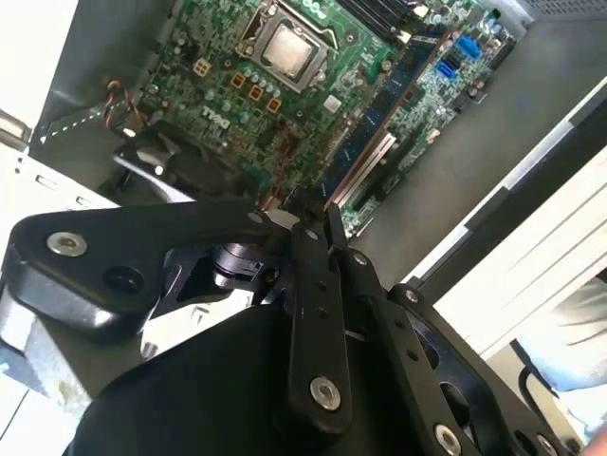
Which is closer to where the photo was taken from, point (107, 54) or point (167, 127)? Point (107, 54)
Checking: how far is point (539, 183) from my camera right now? 21.4 cm
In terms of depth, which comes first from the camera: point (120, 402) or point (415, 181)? Point (120, 402)
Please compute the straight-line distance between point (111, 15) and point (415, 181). 27.1 cm
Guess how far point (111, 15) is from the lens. 21.6 cm
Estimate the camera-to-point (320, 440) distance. 5.8 cm
